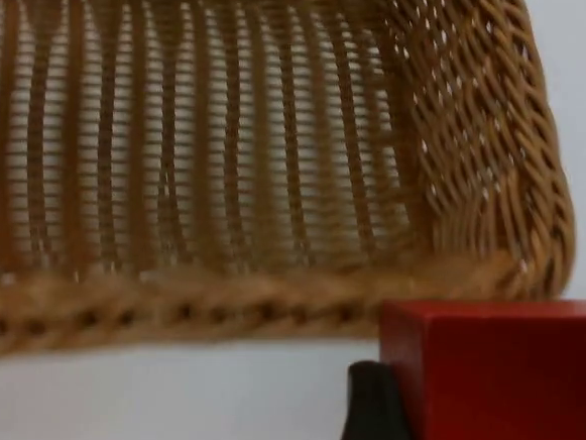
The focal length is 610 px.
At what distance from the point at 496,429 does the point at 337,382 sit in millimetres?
333

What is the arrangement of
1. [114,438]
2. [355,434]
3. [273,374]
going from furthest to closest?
[273,374], [114,438], [355,434]

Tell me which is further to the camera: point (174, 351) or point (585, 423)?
point (174, 351)

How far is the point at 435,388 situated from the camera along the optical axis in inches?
3.50

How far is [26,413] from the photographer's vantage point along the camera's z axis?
0.36 m

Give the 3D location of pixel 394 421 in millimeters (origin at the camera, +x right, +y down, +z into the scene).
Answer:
(15, 30, 90)

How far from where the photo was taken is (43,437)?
0.36m

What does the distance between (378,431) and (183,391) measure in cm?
32.2

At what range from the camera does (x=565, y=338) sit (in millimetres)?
92

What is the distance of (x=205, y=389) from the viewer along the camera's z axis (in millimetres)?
392

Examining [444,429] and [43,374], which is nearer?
[444,429]

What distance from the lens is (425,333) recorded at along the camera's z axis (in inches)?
3.61

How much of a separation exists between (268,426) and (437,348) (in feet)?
1.06

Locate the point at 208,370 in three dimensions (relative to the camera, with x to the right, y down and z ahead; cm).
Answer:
(-5.5, 9.8, 39.7)

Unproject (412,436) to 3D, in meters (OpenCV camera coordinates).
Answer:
(0.017, 0.031, 0.087)

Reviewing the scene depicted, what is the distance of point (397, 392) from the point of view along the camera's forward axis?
10.0 centimetres

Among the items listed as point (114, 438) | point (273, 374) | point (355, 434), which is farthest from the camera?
point (273, 374)

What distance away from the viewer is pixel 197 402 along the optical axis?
387 millimetres

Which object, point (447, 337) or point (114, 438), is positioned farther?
point (114, 438)

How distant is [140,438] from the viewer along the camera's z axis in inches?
14.64

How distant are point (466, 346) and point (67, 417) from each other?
33.5 cm
